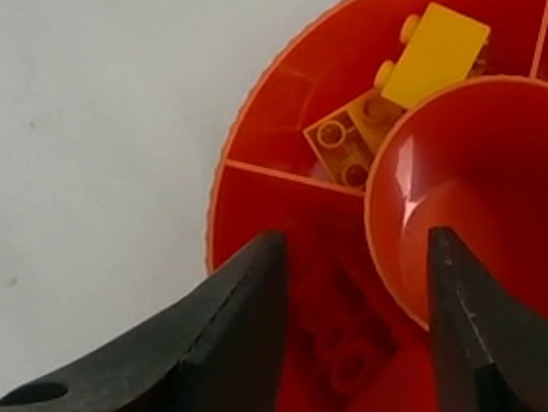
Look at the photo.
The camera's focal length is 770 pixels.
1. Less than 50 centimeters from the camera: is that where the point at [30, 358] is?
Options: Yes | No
Yes
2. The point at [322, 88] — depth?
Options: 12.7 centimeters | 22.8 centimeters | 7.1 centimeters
22.8 centimeters
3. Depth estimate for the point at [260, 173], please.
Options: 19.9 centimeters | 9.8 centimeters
19.9 centimeters
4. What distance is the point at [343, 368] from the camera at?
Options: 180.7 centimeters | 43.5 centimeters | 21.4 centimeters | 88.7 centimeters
21.4 centimeters
